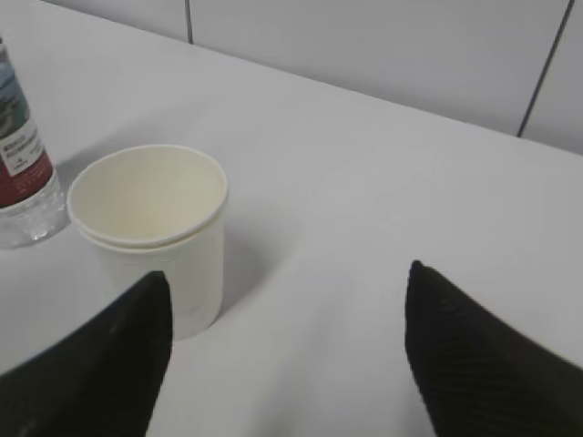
Question: Distance from camera to the spot at (495, 360): does it exceed 100 millimeters? Answer yes or no.
Answer: no

Question: Find the real distance, not the image one, between the spot at (180, 154) and the bottle at (23, 173). I need it in mm.
Answer: I'd say 106 millimeters.

Question: How far is the spot at (78, 253) from the spot at (319, 348) (mm)?
Answer: Roughly 167 millimeters.

Question: Tell me the distance from the viewpoint to the bottle at (23, 173). I need it in mm.
Answer: Depth: 269 millimeters.

